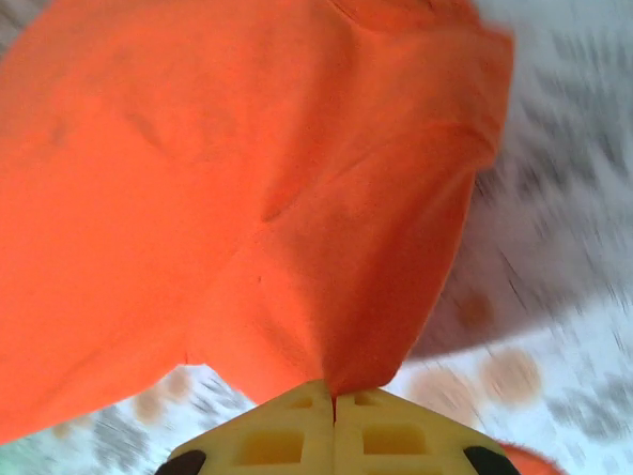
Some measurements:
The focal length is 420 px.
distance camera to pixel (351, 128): 24.0 cm
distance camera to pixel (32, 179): 36.6 cm
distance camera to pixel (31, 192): 36.5 cm
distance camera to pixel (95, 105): 34.6 cm
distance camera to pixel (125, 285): 32.2 cm
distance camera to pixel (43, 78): 38.3 cm
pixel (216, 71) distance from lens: 29.9 cm
